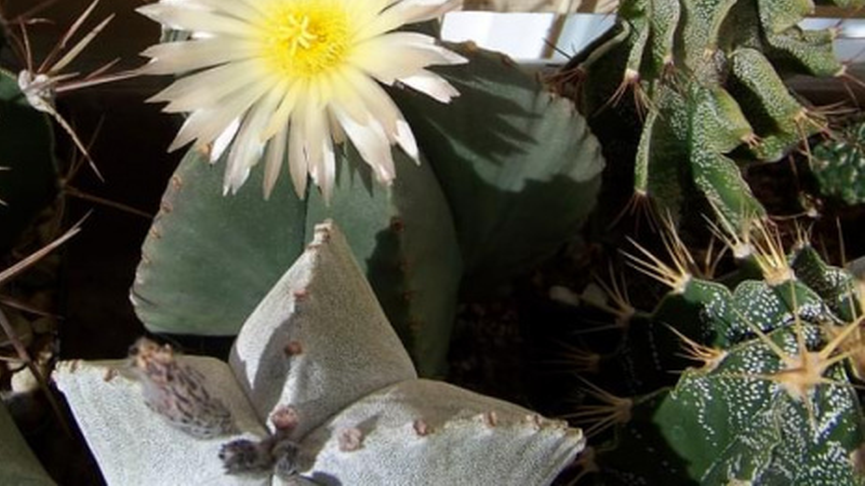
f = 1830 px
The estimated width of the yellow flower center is 1.9 cm.
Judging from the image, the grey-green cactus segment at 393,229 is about 10.8 cm long.
